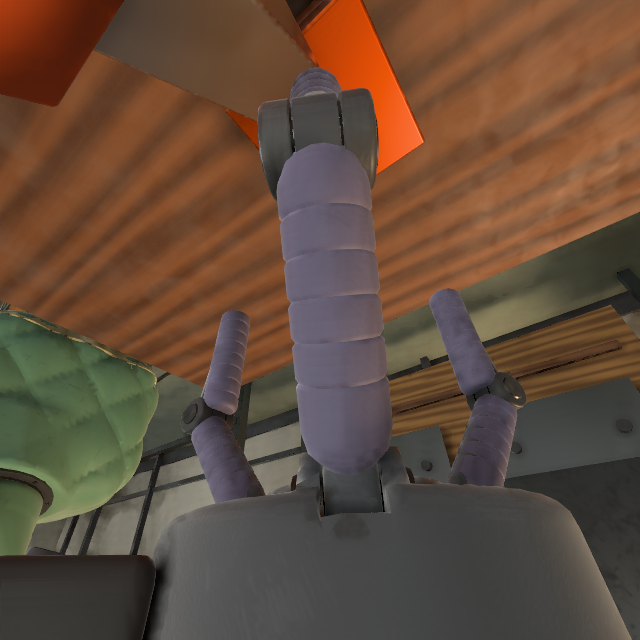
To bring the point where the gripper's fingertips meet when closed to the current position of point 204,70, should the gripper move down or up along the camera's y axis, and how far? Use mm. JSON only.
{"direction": "up", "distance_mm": 54}

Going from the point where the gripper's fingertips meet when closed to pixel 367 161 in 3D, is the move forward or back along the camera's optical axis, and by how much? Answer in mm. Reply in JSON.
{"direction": "back", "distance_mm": 87}

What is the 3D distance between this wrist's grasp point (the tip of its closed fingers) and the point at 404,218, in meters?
0.22

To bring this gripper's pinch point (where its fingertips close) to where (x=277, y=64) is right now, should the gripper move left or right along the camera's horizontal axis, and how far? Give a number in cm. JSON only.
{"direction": "left", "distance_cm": 2.1}

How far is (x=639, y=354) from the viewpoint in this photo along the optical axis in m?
1.24

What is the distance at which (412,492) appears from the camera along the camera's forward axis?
0.04m

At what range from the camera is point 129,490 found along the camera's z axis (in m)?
3.75

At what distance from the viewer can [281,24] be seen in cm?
10.1

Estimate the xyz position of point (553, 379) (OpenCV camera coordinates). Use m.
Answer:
(1.015, 0.259, 1.373)

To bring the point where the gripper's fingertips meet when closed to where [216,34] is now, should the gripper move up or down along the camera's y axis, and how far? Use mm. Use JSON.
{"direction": "up", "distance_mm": 56}

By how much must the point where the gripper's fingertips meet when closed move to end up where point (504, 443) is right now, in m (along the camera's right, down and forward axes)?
(0.052, 0.063, -0.033)

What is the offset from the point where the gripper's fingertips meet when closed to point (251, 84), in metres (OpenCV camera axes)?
(-0.031, -0.063, -0.013)

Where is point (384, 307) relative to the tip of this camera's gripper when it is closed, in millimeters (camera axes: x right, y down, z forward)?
(82, 8, 298)

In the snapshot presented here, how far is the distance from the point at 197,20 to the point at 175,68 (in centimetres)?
1.5

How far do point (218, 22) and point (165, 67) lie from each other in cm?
1.9

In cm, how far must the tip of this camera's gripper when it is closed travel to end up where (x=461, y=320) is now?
5.9

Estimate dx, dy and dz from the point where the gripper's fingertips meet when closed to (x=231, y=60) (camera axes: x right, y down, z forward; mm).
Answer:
(-34, -59, -29)

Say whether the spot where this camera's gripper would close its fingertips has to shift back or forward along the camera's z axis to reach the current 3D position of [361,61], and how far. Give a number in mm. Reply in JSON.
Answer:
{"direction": "forward", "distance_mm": 40}

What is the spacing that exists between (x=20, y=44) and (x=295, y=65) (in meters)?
0.09

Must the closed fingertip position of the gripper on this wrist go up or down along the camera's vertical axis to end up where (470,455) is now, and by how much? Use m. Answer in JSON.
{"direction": "down", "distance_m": 0.065}
